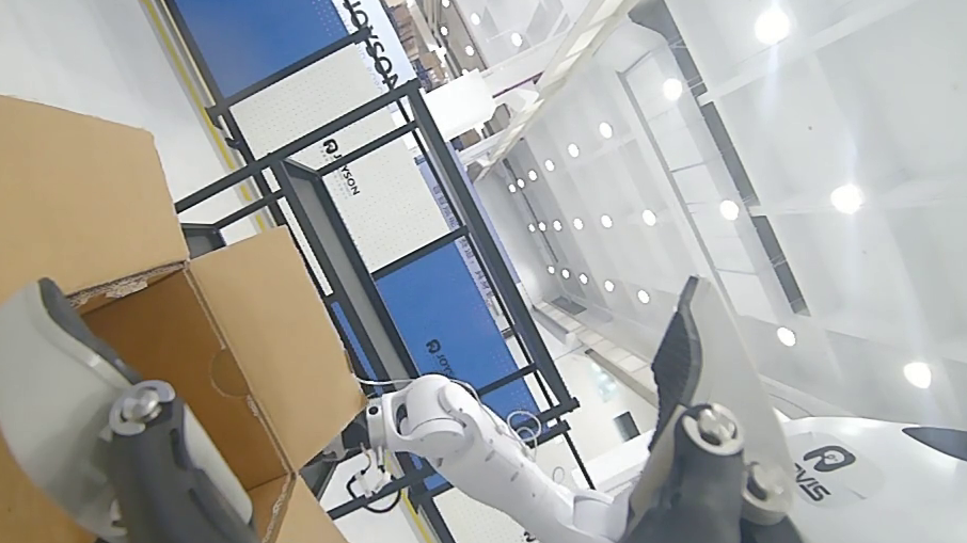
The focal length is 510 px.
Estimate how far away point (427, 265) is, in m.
3.250
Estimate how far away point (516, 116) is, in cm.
711.6
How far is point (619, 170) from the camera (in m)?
7.123
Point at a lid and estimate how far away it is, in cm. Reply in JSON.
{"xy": [266, 304], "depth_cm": 51.6}
